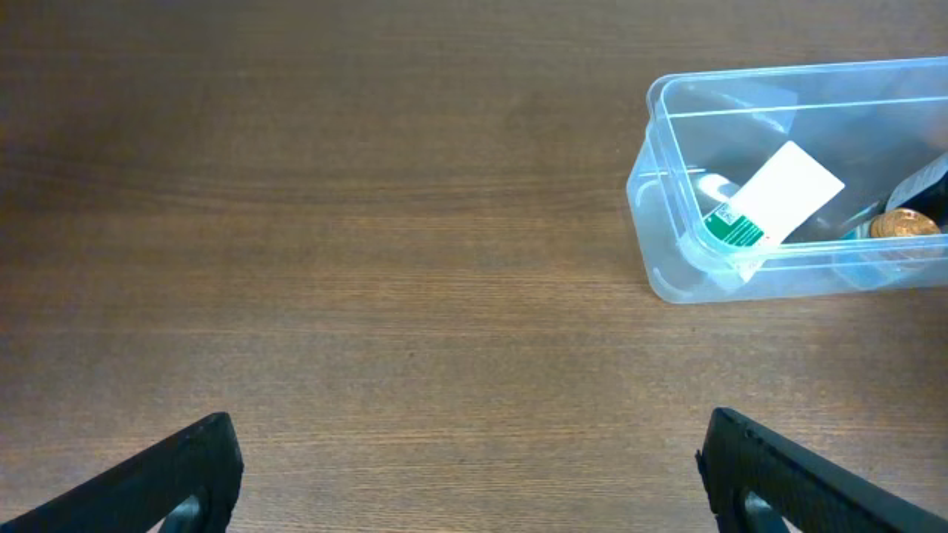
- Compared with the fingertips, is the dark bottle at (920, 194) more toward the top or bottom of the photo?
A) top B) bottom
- A) top
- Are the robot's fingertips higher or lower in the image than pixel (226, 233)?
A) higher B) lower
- B) lower
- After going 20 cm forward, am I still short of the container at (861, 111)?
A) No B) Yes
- B) Yes
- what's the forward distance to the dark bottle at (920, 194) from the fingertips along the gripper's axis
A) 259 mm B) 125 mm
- A) 259 mm
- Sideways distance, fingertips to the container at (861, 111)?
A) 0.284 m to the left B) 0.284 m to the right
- B) 0.284 m to the right
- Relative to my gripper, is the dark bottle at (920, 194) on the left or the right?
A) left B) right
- B) right
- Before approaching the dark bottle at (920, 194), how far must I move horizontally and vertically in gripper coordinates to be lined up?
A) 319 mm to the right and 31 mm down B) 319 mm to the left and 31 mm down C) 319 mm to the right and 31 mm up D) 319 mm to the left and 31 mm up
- A) 319 mm to the right and 31 mm down
